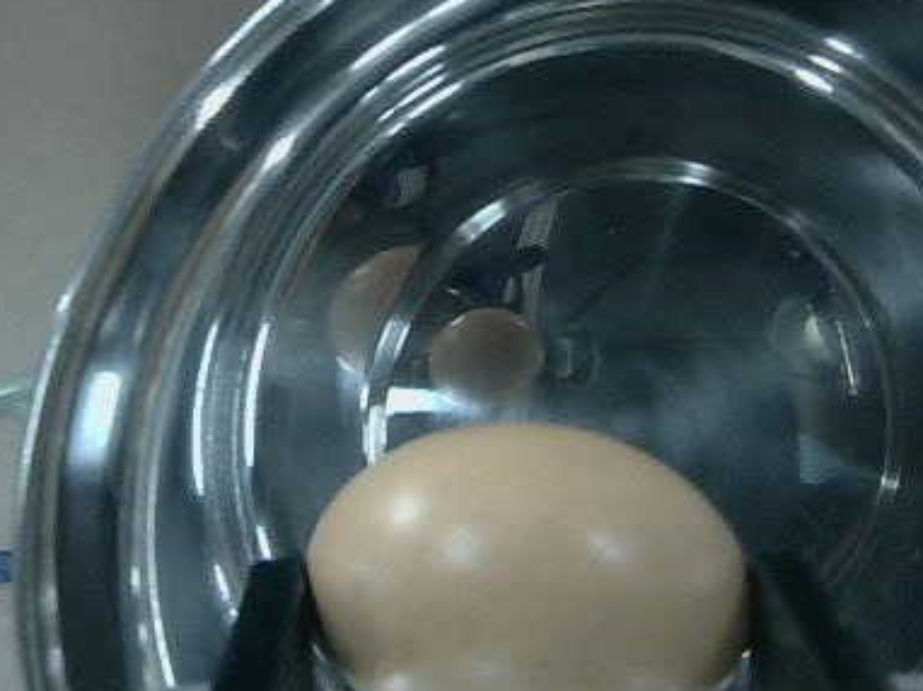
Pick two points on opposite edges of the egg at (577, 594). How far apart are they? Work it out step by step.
Actual size ~ 5.5 cm
Opposite edges: (315, 594), (745, 594)
Size in the image = 745 - 315 = 430 px
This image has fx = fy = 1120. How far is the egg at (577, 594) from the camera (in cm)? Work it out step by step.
Distance from the camera = focal length * actual size / size in the image = 1120 * 5.5 / 430 = 14.3 cm
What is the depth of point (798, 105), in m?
0.249
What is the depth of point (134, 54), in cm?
31.1
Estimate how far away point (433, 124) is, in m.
0.236
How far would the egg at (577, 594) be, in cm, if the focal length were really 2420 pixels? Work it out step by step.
Distance from the camera = focal length * actual size / size in the image = 2420 * 5.5 / 430 = 31.0 cm
